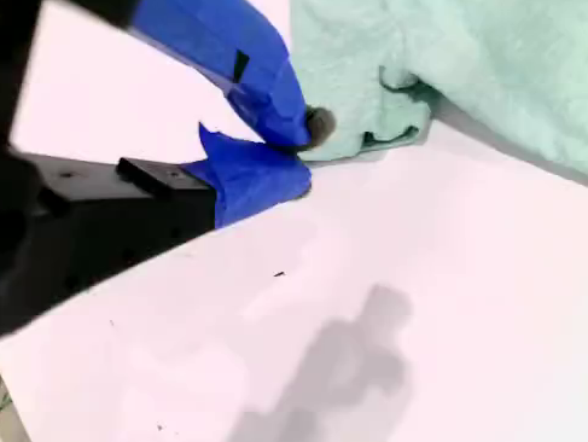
- I'm checking: point (304, 400) further than 33 cm from the camera? Return a boolean.
- False
- does the camera sit more than 13 cm from point (303, 438)
Return a boolean.
- True
- How far is point (243, 411) from me, looking through this camera, in centimeters? Tell me briefly.
- The z-distance from the camera to point (243, 411) is 19.6 cm.
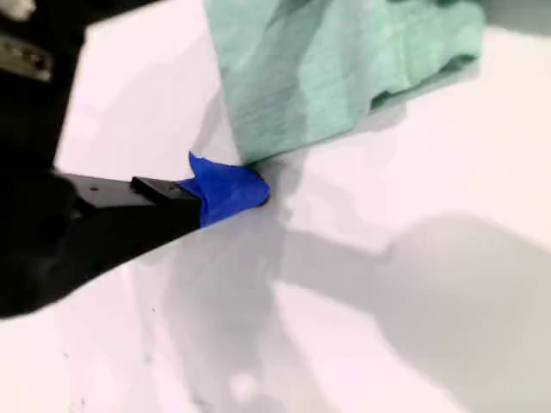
- I'm checking: point (520, 169) further than 20 cm from the camera? Return a boolean.
- False
- does the camera sit more than 7 cm from point (368, 222)
Return a boolean.
- True
- How far is point (510, 326) from me, looking through this camera, in centimeters? Tell me briefly.
- The z-distance from the camera to point (510, 326) is 8.4 cm.
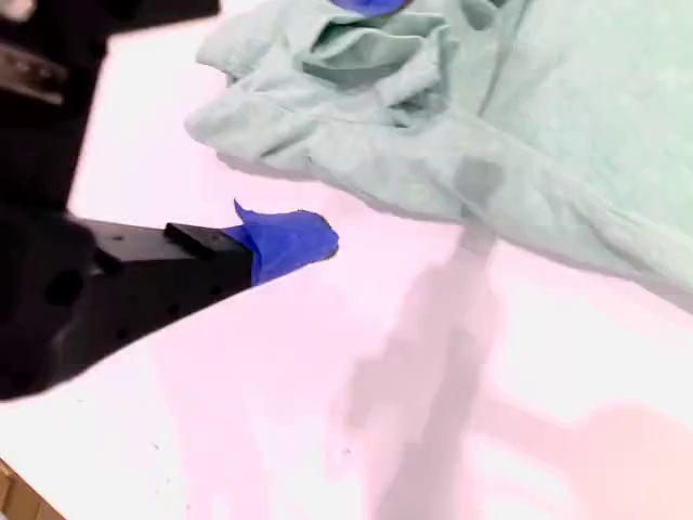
- I'm checking: point (596, 438) further than 30 cm from the camera? Return a boolean.
- False
- does the camera sit more than 28 cm from point (595, 304)
Return a boolean.
- False
- How far is point (578, 432) from me, looking through this camera, in centimeters? Tell me briefly.
- The z-distance from the camera to point (578, 432) is 15.1 cm.
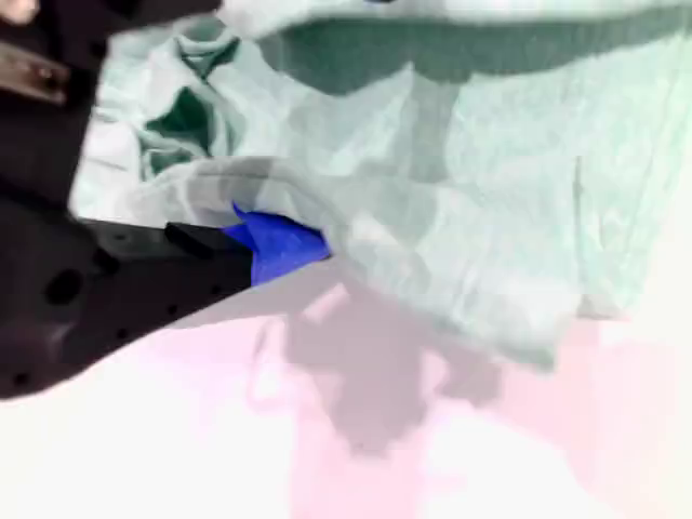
- I'm checking: point (158, 373) further than 12 cm from the camera? Return a boolean.
- True
- does the camera sit more than 8.8 cm from point (323, 502)
Return a boolean.
- True
- How far is point (399, 497) from me, looking through this camera, in centimeters? Tell me briefly.
- The z-distance from the camera to point (399, 497) is 13.5 cm.
